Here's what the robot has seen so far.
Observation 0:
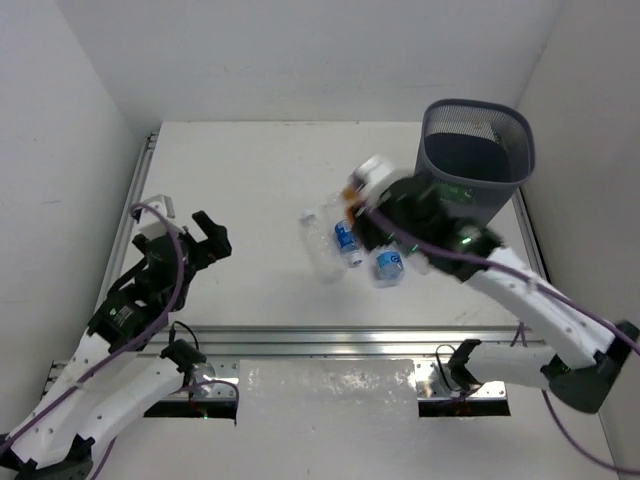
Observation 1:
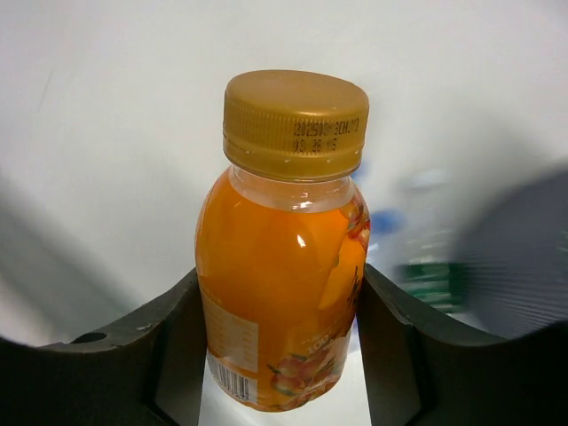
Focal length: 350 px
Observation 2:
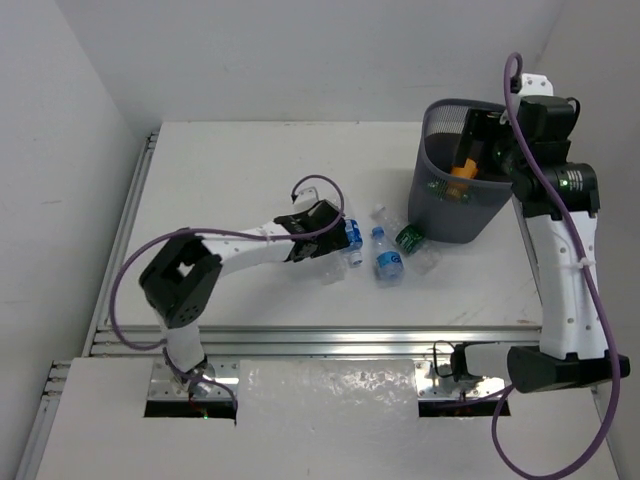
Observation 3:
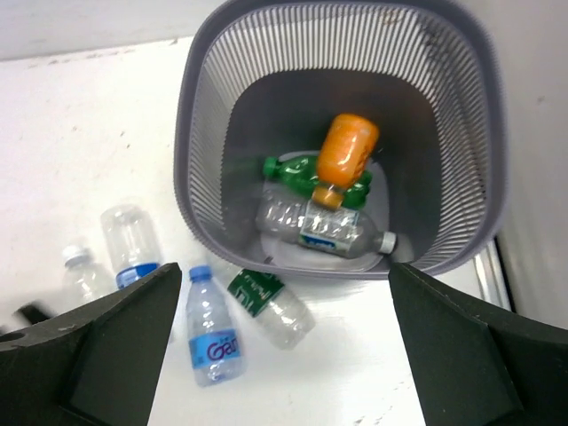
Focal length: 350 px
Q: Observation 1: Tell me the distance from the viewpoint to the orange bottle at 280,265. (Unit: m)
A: 0.09 meters.
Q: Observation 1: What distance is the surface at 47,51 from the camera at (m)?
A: 0.43 meters.
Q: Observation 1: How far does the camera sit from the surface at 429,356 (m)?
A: 0.07 meters.
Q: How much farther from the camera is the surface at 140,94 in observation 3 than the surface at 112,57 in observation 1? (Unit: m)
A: 0.18 meters.
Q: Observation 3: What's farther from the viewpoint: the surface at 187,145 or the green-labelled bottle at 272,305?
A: The green-labelled bottle at 272,305.
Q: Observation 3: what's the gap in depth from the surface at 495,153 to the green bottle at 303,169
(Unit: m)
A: 0.25 meters.
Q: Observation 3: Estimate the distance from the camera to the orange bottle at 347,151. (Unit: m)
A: 0.44 meters.
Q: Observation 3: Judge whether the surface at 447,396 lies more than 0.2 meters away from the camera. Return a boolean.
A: False
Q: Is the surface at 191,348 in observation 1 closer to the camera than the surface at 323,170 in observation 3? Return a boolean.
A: True
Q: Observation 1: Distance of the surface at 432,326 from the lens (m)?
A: 0.08 meters.
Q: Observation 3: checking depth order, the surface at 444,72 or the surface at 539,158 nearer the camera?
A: The surface at 444,72.
